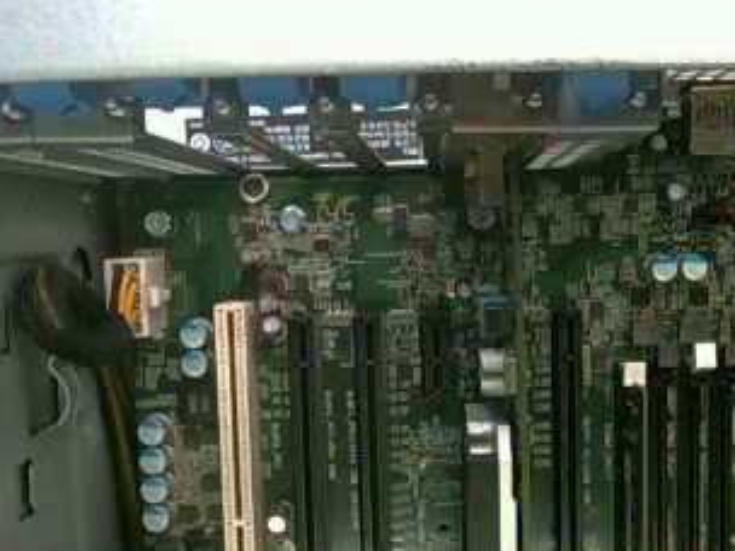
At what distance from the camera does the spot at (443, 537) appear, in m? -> Around 0.301 metres.
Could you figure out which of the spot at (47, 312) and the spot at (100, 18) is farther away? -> The spot at (47, 312).
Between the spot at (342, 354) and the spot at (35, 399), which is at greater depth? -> The spot at (342, 354).
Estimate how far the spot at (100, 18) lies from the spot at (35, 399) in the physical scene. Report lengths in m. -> Around 0.136 metres.
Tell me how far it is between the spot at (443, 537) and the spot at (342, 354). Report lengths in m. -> Around 0.067 metres.
